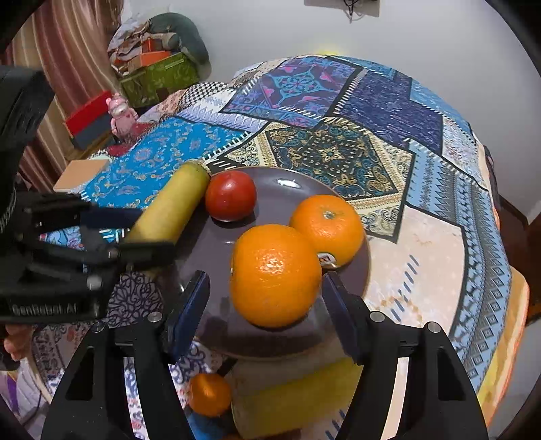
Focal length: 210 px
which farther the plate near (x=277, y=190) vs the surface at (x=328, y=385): the plate near (x=277, y=190)
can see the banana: yep
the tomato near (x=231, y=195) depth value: 17.7 cm
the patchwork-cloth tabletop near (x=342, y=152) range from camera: 26.1 cm
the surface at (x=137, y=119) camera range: 74.7 cm
